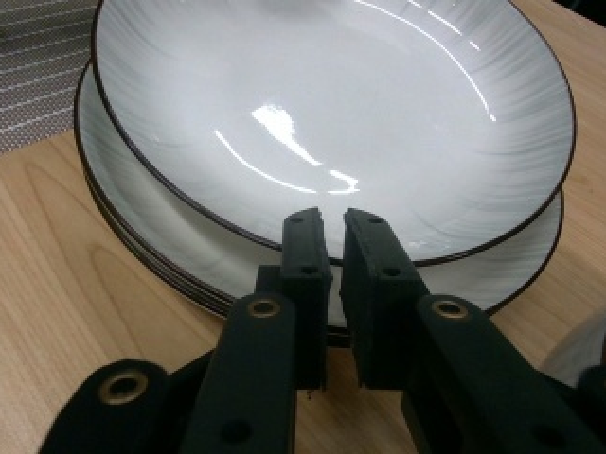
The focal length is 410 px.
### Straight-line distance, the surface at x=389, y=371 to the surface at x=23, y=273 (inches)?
Approximately 4.9 in

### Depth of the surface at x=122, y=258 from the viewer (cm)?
Approximately 14.5 cm

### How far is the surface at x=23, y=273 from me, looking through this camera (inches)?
Approximately 5.3 in

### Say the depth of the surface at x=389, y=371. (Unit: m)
Approximately 0.077 m

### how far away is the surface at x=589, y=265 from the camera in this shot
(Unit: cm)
Approximately 19.3 cm

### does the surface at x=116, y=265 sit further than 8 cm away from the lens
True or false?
True

